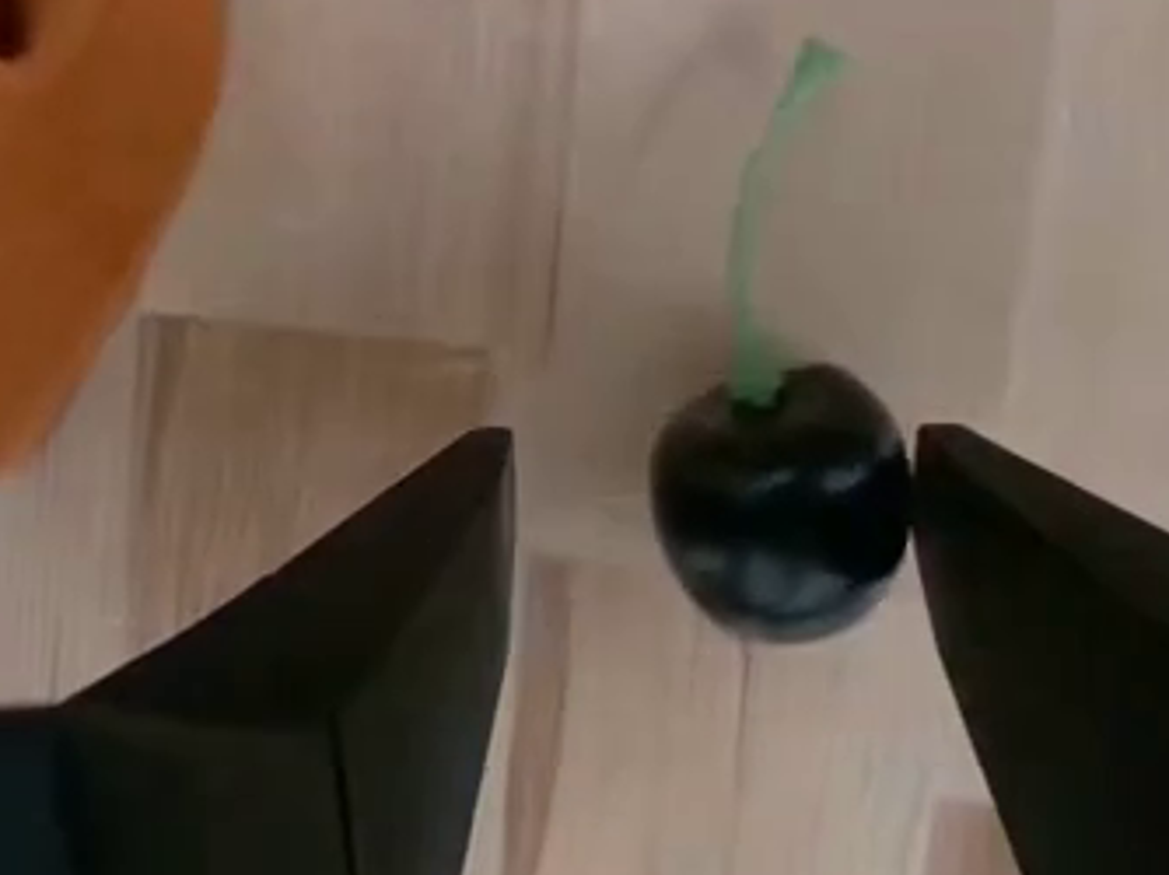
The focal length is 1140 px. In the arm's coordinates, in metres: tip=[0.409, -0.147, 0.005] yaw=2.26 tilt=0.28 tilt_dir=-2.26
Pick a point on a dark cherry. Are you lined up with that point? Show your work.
Dark cherry: pixel (782, 474)
Where the gripper would land: (729, 469)
Gap right in the picture ≈ 0.004 m
Gap up in the picture ≈ 0.002 m
Picture right, in the arm's axes = (cos(yaw), sin(yaw)) = (cos(2.26), sin(2.26)) = (-0.636, 0.772)
Picture up, in the arm's axes = (-sin(yaw), cos(yaw)) = (-0.772, -0.636)
Move = gap right × picture right + gap up × picture up = 0.004 × (-0.636, 0.772) + 0.002 × (-0.772, -0.636) = (-0.004, 0.002) m
New position = tip + move = (0.409, -0.147) + (-0.004, 0.002) = (0.405, -0.145) m
Length of the move = √((-0.004)² + 0.002²) = 0.004 m
Lined up (within 0.02 m)? 0.004 < 0.02, so yes
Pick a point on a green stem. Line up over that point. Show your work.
Green stem: pixel (757, 362)
Where the gripper would land: (729, 469)
Gap right in the picture ≈ 0.003 m
Gap up in the picture ≈ 0.009 m
Picture right, in the arm's axes = (cos(yaw), sin(yaw)) = (cos(2.26), sin(2.26)) = (-0.636, 0.772)
Picture up, in the arm's axes = (-sin(yaw), cos(yaw)) = (-0.772, -0.636)
Move = gap right × picture right + gap up × picture up = 0.003 × (-0.636, 0.772) + 0.009 × (-0.772, -0.636) = (-0.009, -0.003) m
New position = tip + move = (0.409, -0.147) + (-0.009, -0.003) = (0.400, -0.150) m
Length of the move = √((-0.009)² + (-0.003)²) = 0.009 m
Already lined up (within 0.02 m)? 0.009 < 0.02, so yes
